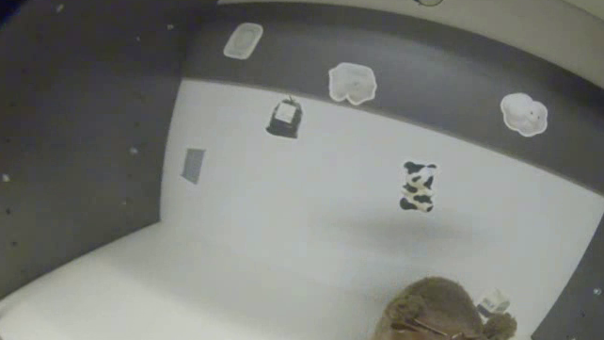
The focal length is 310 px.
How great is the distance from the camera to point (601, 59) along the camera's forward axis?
172 mm

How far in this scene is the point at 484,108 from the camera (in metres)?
0.230

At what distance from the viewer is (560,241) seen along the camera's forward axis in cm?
20.6

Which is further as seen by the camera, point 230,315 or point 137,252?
point 137,252

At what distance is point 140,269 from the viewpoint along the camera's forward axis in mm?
272

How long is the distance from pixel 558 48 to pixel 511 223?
0.211 metres

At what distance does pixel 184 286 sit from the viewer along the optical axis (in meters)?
0.265

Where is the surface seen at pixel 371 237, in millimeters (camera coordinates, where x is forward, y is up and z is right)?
(278, -74, 66)

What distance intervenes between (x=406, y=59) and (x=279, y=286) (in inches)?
11.11

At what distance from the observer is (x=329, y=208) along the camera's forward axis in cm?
29.1

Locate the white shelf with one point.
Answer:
[203,305]

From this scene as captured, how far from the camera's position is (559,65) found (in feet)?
0.639

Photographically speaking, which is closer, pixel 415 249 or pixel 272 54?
pixel 415 249

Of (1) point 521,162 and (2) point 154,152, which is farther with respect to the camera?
(2) point 154,152

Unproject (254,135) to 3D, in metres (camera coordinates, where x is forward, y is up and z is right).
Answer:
(0.312, 0.042, -0.050)

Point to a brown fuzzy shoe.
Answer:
[450, 331]

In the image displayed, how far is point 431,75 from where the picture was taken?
24.5cm

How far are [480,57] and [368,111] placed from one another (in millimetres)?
121

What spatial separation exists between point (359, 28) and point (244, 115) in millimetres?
151
